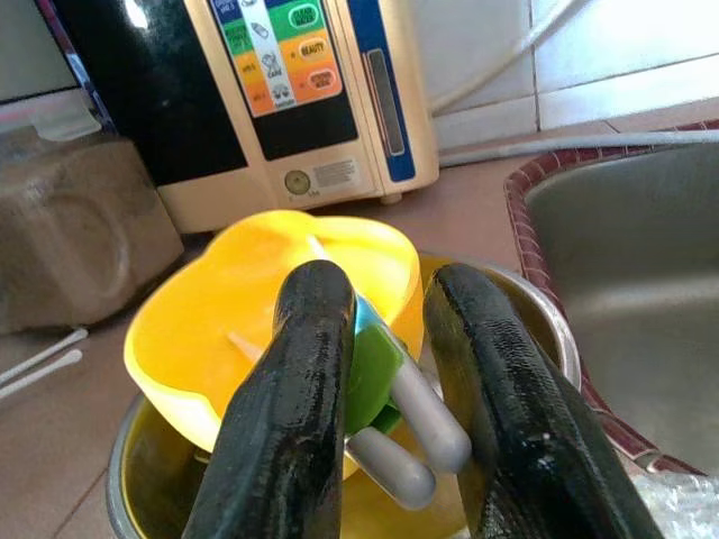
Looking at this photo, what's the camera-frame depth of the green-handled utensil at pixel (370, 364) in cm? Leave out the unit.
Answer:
8.7
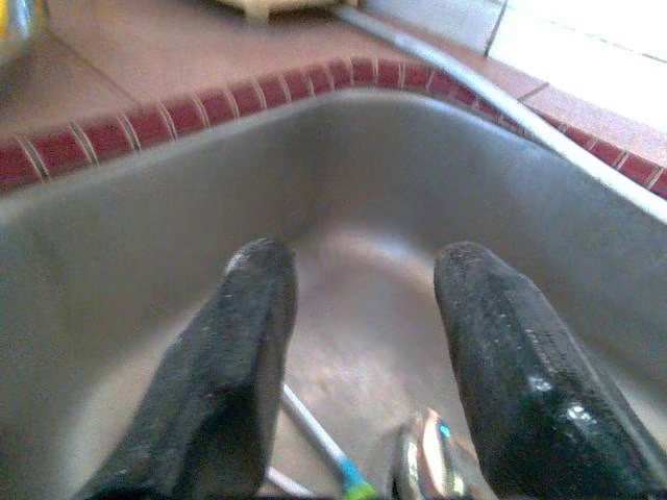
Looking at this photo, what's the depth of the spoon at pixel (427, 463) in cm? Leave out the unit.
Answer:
25.0
